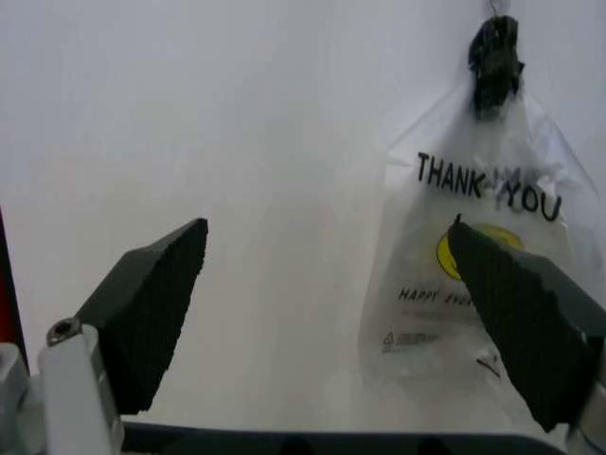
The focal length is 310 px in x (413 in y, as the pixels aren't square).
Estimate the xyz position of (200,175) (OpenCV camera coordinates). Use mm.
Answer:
(-166, -65, 495)

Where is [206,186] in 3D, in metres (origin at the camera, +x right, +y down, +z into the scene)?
(-0.156, -0.052, 0.498)

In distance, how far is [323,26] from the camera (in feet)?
1.475

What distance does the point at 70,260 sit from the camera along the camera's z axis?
1.735 ft

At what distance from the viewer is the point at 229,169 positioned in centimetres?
49.2

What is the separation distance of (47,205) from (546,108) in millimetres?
809

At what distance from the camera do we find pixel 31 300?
54.6 centimetres

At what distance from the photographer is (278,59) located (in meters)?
0.459

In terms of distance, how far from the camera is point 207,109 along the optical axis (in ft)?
1.560

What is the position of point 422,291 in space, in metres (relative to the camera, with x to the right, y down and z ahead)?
(0.177, 0.069, 0.453)

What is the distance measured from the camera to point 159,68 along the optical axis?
465 mm

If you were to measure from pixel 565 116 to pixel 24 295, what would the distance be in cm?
93.0

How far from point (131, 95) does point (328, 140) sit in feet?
1.022

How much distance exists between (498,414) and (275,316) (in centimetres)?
43.9

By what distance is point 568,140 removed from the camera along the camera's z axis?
47.4 centimetres

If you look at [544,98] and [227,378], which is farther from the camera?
[227,378]

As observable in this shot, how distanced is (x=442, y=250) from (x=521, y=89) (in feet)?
0.659

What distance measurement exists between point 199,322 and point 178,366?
0.078 m

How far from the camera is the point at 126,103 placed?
1.563 ft

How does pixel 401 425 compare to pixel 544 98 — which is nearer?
pixel 544 98
